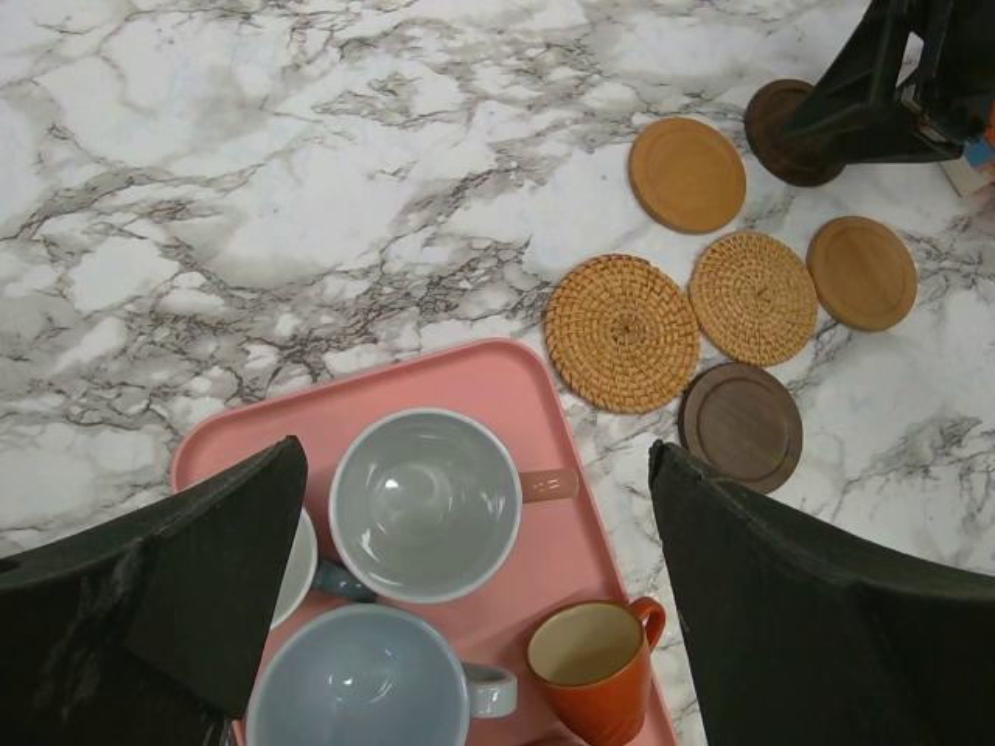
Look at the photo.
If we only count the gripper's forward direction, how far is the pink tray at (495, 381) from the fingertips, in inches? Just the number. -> 6.3
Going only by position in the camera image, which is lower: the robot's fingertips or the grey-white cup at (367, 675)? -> The grey-white cup at (367, 675).
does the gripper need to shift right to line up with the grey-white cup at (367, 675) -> No.
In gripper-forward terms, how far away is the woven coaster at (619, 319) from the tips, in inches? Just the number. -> 8.2
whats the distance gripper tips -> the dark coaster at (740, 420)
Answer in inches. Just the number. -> 11.9
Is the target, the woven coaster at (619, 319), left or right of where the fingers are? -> right
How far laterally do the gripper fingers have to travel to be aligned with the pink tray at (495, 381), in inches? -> 0.1 to the right
